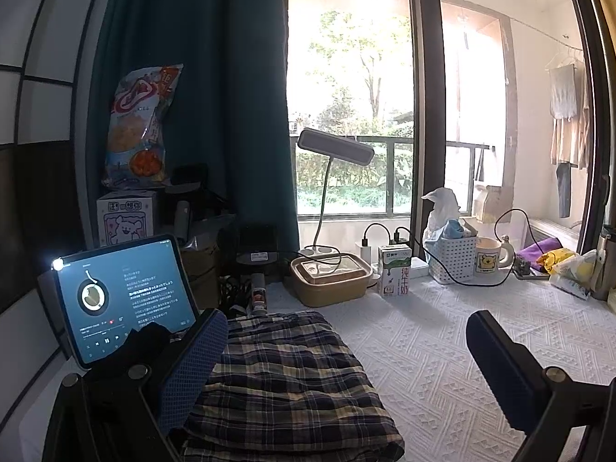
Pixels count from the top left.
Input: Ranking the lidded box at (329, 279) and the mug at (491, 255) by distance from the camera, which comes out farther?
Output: the mug
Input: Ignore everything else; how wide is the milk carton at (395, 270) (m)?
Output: roughly 0.062 meters
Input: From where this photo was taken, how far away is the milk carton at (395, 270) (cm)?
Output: roughly 58.3 centimeters
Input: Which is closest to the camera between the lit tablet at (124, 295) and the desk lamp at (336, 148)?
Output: the lit tablet
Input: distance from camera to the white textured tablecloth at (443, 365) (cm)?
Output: roughly 37.9 centimeters
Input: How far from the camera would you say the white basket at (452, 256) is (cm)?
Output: roughly 62.1 centimeters
